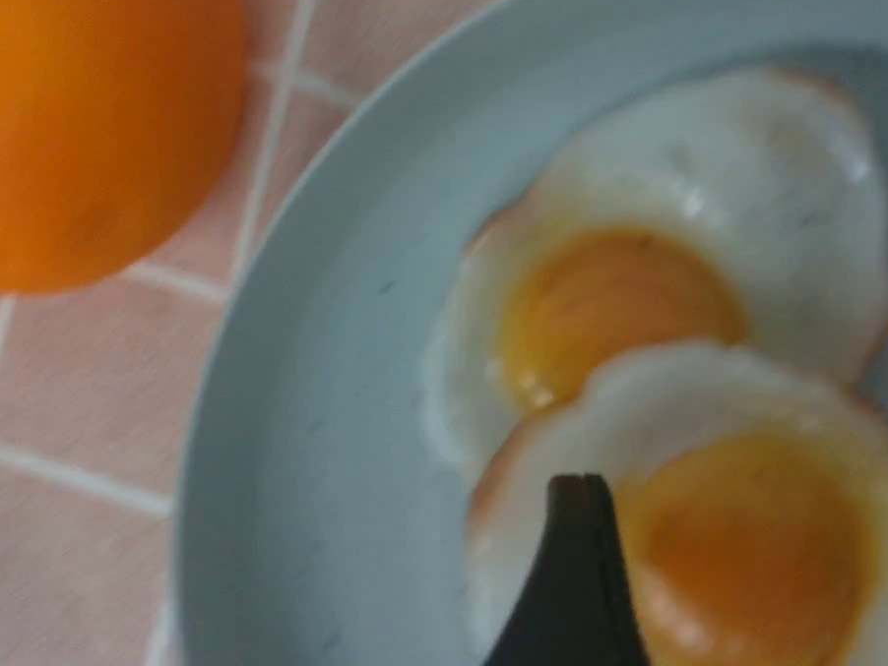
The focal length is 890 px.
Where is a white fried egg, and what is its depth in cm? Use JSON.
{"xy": [691, 229], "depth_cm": 14.6}
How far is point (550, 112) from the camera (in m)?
0.150
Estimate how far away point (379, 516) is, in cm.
16.1
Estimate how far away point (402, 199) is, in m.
0.153
